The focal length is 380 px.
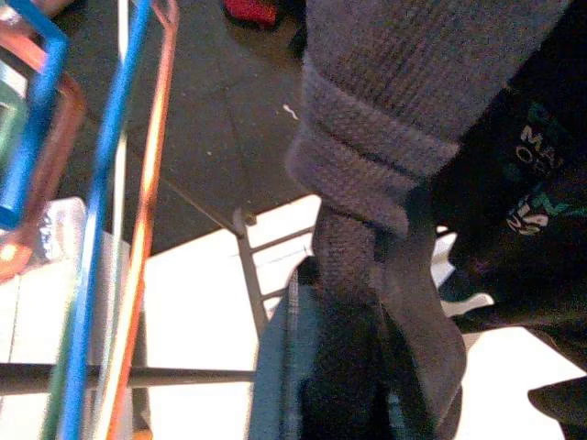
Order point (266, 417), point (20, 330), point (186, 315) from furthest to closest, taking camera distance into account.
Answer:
1. point (186, 315)
2. point (20, 330)
3. point (266, 417)

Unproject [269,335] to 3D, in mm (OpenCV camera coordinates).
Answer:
(-5, 24, 77)

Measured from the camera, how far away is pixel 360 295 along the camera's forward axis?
82 mm

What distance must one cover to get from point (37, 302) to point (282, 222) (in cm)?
52.8

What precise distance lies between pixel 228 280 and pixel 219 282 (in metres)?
0.026

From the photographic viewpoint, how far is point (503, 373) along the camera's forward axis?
0.726m

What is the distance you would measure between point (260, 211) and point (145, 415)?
0.535 meters

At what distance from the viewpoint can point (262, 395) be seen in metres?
0.067

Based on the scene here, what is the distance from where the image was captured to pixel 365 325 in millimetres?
75

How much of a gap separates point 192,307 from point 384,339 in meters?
0.918

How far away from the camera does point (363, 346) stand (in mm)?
72

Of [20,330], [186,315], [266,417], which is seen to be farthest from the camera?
[186,315]

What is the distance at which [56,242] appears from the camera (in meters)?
0.736

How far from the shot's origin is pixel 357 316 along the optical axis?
0.075 metres

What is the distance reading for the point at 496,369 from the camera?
731 millimetres

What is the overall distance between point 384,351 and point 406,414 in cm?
1.2

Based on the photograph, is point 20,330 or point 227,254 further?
point 227,254

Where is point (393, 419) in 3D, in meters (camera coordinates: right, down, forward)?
(0.018, 0.036, 0.066)

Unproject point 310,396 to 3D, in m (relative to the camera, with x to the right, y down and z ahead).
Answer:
(0.003, 0.032, 0.067)

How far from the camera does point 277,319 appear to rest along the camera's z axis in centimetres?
7.9

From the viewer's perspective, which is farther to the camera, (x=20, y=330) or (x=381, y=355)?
(x=20, y=330)

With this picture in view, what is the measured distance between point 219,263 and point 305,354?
2.934ft
